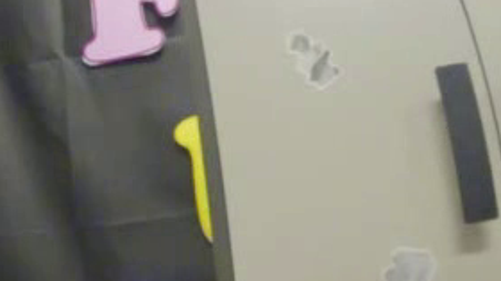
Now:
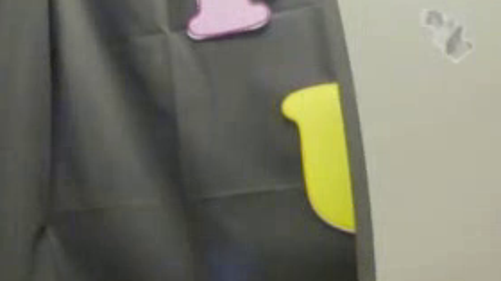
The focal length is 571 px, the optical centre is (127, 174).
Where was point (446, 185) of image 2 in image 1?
[308, 216]
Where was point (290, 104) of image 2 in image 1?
[182, 131]
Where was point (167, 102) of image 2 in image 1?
[60, 130]
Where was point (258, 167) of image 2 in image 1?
[150, 195]
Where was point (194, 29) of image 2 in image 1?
[88, 55]
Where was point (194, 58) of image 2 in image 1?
[87, 84]
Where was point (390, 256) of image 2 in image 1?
out of view
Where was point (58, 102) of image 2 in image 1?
out of view
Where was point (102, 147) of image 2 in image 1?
out of view
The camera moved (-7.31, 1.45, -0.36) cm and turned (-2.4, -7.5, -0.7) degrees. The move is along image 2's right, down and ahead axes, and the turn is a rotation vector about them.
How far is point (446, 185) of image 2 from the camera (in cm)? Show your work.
Match in image 1: (308, 216)
Lens distortion: too large to triangulate
Estimated depth ≈ 48.8 cm
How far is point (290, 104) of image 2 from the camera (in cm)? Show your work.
Match in image 1: (182, 131)
Lens distortion: too large to triangulate
Estimated depth ≈ 118.1 cm
